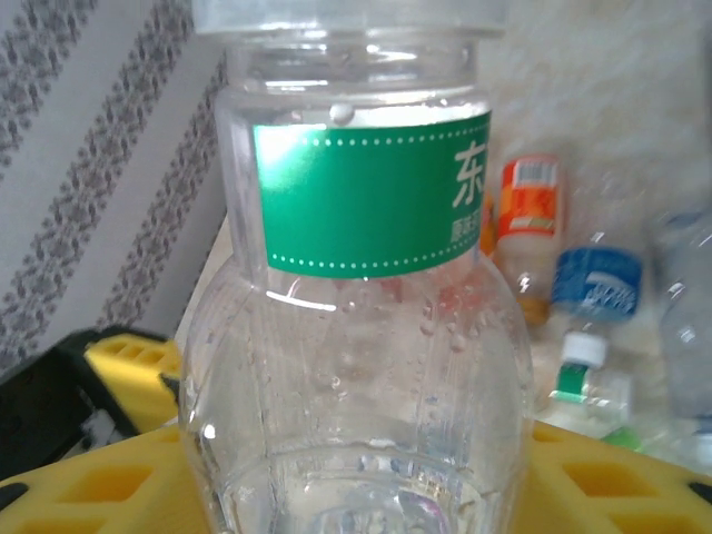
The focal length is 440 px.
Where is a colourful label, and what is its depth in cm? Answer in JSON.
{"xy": [530, 177], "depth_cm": 39.6}
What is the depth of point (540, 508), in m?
0.069
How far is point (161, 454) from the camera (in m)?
0.072
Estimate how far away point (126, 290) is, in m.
0.746
